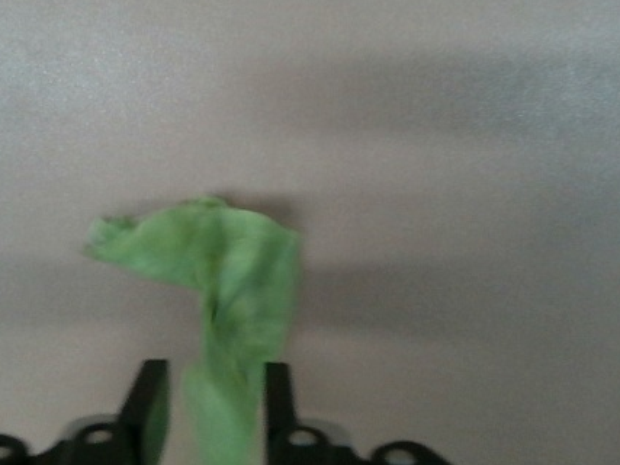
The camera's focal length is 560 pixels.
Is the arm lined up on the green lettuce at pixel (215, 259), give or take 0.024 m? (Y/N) N
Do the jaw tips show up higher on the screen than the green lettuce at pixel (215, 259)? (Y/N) N
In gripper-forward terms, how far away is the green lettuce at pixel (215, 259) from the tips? 0.050 m
